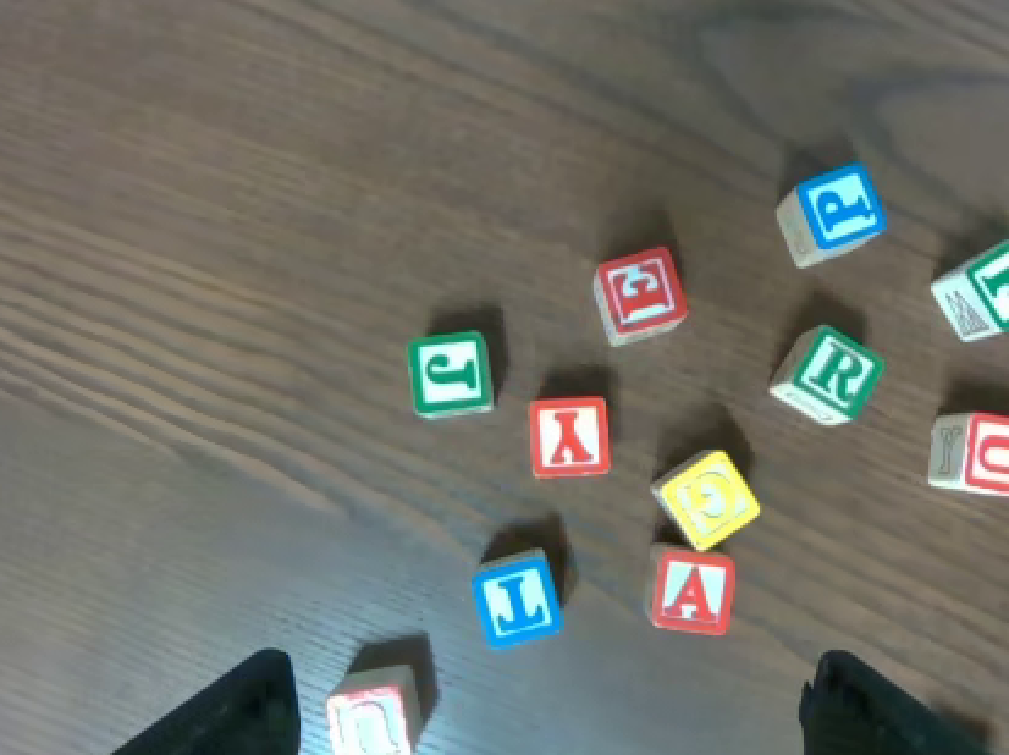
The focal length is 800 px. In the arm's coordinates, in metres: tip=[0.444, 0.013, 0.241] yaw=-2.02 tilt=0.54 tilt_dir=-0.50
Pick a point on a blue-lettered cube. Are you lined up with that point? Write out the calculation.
Blue-lettered cube: pixel (516, 585)
Going straight down, the gripper lands at: (525, 540)
Error right in the picture ≈ -0.003 m
Error up in the picture ≈ -0.015 m
Picture right, in the arm's axes = (cos(yaw), sin(yaw)) = (cos(-2.02), sin(-2.02)) = (-0.434, -0.901)
Picture up, in the arm's axes = (-sin(yaw), cos(yaw)) = (0.901, -0.434)
Move = error right · picture right + error up · picture up = -0.003 · (-0.434, -0.901) + (-0.015) · (0.901, -0.434) = (-0.012, 0.009) m
Goal = tip + move = (0.444, 0.013) + (-0.012, 0.009) = (0.432, 0.022) m
Distance to move = √((-0.012)² + 0.009²) = 0.015 m
Lined up (within 0.02 m)? 0.015 < 0.02, so yes
